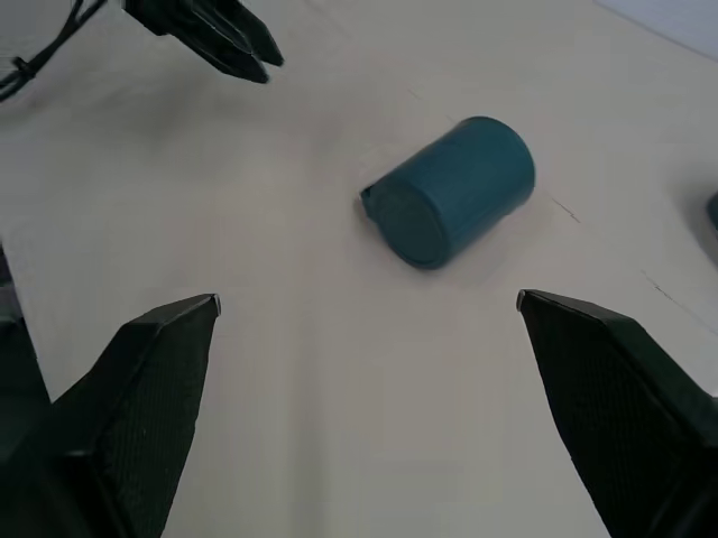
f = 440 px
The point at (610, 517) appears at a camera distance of 2.7 in.
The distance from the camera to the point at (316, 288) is 11.3 in.
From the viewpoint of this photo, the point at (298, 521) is 8.2 in away.
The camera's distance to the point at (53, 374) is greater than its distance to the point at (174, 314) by 6.4 in.
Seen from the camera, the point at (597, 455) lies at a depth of 2.8 in.
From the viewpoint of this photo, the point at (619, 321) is 2.9 in away.
